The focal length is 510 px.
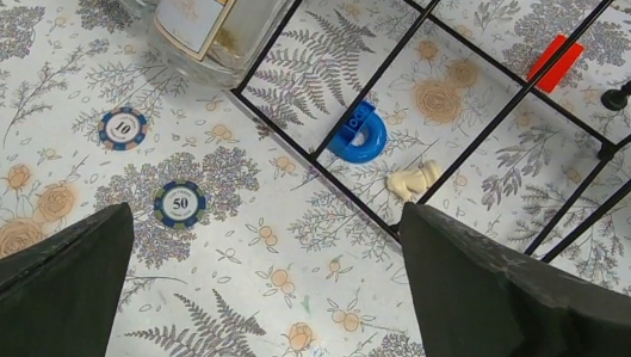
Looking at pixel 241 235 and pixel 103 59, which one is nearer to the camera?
pixel 241 235

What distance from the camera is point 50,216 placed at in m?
0.379

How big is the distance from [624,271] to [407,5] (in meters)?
0.298

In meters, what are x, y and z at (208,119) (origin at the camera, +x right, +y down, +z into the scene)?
(-0.092, -0.050, 0.429)

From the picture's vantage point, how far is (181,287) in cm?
37.4

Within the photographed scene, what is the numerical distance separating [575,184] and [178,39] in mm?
349

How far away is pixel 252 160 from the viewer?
0.420 meters

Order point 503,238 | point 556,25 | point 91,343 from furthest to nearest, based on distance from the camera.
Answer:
point 556,25, point 503,238, point 91,343

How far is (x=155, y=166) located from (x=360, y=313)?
196 mm

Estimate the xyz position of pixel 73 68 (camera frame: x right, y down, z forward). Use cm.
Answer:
(-21.4, -9.7, 43.0)

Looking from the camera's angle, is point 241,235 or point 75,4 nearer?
point 241,235

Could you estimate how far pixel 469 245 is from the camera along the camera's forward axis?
0.110m

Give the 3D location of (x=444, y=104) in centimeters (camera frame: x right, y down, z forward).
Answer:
(11.4, -6.7, 46.7)

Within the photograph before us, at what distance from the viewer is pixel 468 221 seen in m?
0.427

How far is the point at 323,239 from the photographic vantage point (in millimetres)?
404

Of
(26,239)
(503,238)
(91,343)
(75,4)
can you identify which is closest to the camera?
(91,343)

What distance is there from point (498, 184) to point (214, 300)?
251 mm

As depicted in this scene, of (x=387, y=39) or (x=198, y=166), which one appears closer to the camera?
(x=198, y=166)

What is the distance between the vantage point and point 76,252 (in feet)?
0.343

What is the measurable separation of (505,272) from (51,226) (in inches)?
14.47

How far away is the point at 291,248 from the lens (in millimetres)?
397

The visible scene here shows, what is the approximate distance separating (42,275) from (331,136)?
0.320 m

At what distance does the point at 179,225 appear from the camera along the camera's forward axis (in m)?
0.389
